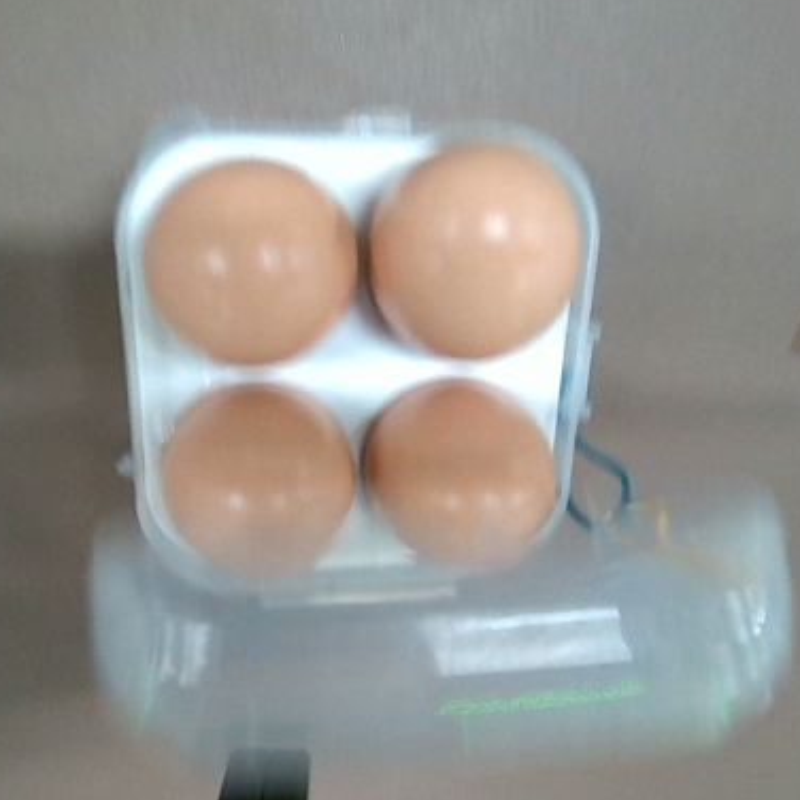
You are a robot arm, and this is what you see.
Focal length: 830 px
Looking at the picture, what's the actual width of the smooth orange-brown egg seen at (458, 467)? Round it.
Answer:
About 4 centimeters, judging by the image.
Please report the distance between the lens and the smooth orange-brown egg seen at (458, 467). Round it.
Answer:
I'd estimate 18 centimeters.
